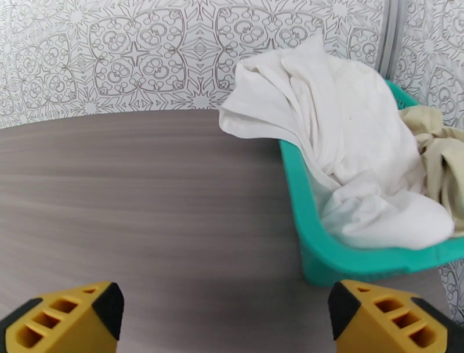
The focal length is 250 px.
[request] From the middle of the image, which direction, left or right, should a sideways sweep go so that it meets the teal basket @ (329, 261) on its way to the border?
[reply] Right
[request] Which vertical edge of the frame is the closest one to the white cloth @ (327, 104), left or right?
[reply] Right
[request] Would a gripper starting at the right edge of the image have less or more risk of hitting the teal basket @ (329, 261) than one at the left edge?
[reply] More
